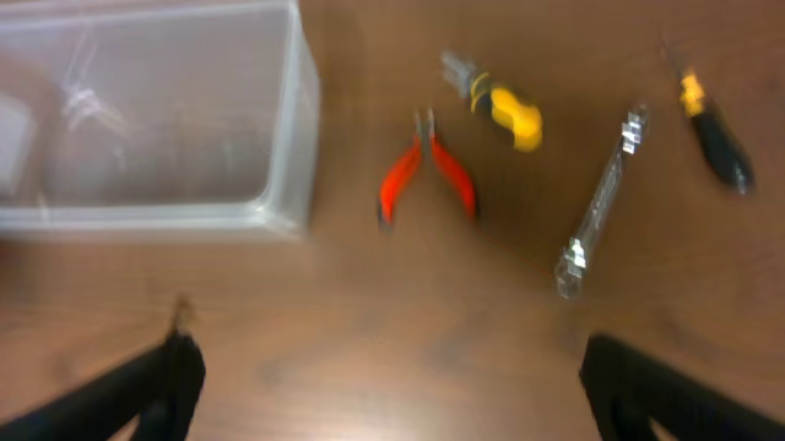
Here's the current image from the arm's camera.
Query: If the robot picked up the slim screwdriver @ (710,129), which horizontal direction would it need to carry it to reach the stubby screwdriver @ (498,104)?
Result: left
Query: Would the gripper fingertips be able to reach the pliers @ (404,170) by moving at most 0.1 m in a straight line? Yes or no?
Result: no
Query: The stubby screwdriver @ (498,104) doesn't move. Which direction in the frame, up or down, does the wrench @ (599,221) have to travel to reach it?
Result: up
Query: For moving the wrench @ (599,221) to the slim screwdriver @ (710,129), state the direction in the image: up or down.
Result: up
